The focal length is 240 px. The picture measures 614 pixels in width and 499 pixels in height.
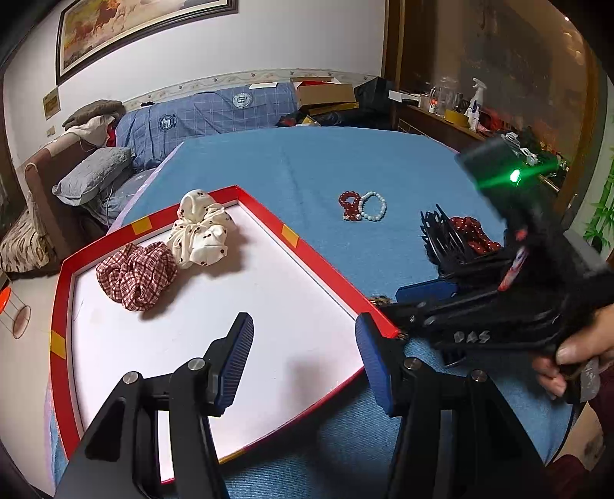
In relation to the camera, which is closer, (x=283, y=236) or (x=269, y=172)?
(x=283, y=236)

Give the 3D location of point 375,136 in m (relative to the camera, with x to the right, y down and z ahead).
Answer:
(0.213, -0.371, 0.630)

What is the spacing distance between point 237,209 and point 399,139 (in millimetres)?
593

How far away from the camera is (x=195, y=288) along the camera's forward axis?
0.202 metres

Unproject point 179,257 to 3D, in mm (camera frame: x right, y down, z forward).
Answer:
(-121, 0, 205)

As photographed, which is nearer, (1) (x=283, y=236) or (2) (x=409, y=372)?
(2) (x=409, y=372)

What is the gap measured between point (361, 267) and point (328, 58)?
6.338 feet

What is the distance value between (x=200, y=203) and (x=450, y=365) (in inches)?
11.12

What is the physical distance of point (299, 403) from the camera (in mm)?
136

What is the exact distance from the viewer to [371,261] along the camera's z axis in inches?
9.83

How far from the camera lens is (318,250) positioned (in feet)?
0.848

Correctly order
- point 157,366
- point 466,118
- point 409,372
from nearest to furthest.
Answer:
1. point 409,372
2. point 157,366
3. point 466,118

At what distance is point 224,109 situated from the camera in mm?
1330

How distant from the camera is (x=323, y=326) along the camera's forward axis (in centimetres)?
18.1

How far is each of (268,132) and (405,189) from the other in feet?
1.426

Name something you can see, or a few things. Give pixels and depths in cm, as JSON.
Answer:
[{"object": "cream scrunchie", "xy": [202, 234], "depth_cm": 20.7}, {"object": "red-rimmed white tray", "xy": [330, 280], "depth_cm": 19.7}, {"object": "plaid scrunchie", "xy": [136, 275], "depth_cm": 17.1}]

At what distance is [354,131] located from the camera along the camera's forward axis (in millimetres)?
646

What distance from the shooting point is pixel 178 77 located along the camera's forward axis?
1270 mm
